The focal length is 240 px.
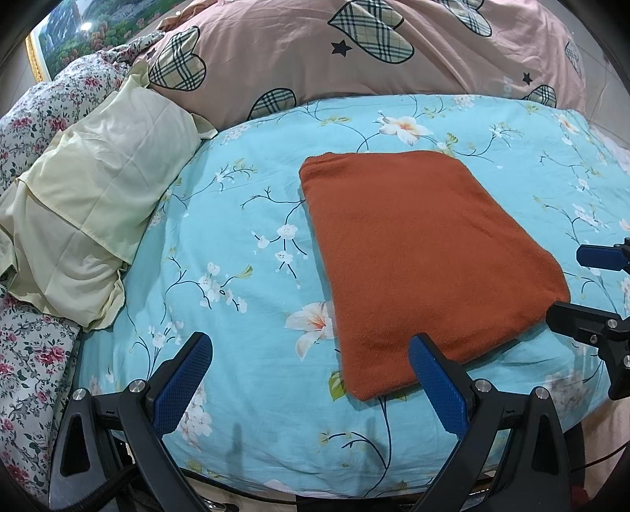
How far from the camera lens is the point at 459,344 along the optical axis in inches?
6.27

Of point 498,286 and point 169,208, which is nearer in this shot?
point 498,286

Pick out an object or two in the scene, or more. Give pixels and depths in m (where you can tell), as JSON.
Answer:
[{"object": "creased case", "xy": [95, 213]}, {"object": "flat rectangle", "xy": [425, 252], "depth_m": 0.213}]

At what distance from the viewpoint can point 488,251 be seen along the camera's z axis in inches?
7.71

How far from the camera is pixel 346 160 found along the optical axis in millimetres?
329

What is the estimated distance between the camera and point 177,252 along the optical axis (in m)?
0.338

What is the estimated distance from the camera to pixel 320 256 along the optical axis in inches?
11.02

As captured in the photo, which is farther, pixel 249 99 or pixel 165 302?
pixel 249 99

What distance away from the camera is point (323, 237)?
10.00 inches

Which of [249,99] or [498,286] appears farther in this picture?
[249,99]

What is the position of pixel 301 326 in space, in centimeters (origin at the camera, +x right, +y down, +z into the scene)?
(-1.0, 6.0, 22.9)

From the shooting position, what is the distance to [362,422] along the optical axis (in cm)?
16.5

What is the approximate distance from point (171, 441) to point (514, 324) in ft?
1.170

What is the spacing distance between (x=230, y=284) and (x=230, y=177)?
257 mm

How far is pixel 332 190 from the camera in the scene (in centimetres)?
30.0

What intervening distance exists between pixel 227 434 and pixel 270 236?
24.5 cm

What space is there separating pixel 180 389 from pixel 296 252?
227 millimetres

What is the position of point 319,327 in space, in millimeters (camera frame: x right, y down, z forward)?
(8, 59, 224)
